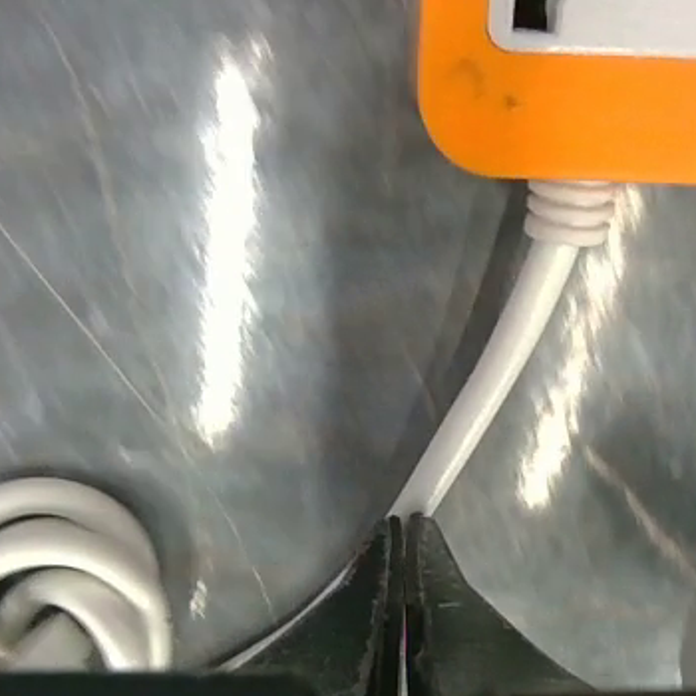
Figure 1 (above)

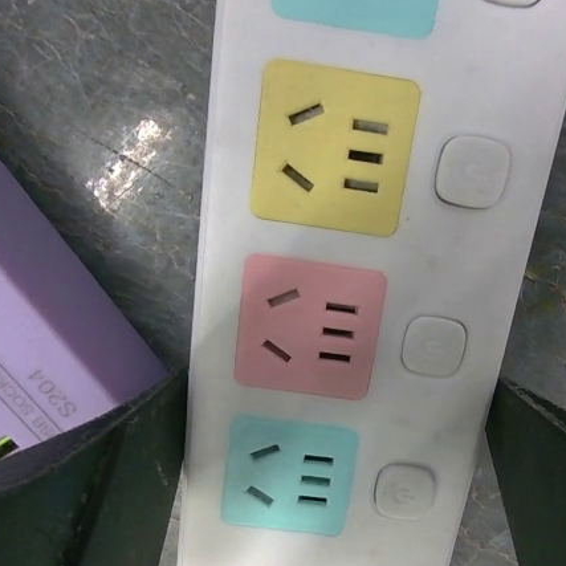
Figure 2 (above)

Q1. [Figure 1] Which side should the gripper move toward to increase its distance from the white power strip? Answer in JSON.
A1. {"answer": "left"}

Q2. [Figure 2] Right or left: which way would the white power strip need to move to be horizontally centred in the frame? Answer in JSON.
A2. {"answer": "left"}

